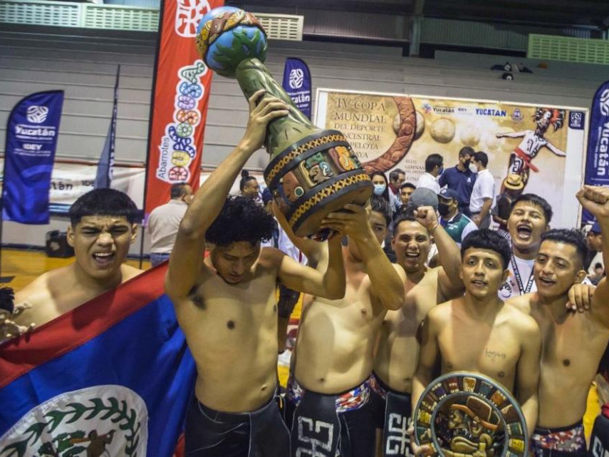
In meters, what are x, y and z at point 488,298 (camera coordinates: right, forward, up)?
(0.80, 2.12, -0.30)

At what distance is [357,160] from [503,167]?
6.92 m

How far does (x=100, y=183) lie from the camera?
6910mm

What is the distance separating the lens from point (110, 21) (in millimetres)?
12982

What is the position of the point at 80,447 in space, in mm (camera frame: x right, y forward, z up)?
(-936, 2020, -912)

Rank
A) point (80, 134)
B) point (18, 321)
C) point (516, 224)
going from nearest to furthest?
point (18, 321)
point (516, 224)
point (80, 134)

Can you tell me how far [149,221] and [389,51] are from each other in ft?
31.5

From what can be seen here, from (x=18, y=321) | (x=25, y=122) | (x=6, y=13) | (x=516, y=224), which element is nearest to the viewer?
(x=18, y=321)

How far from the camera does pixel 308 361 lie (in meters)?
2.32

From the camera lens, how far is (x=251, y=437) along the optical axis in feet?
6.66

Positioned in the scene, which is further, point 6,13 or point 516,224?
point 6,13

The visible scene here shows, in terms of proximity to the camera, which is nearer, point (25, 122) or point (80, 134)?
point (25, 122)

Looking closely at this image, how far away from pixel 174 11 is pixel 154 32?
7401mm

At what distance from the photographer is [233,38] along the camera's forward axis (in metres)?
1.73

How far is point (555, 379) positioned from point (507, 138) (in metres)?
6.26

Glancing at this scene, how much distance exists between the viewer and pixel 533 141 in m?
7.57

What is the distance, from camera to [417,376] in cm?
220

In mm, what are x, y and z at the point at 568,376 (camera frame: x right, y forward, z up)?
(1120, 2079, -630)

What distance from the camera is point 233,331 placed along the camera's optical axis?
6.54 ft

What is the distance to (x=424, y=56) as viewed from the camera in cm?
1342

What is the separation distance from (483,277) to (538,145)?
20.9 feet

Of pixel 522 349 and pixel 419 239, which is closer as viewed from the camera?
pixel 522 349

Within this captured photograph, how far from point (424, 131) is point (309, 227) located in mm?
6848
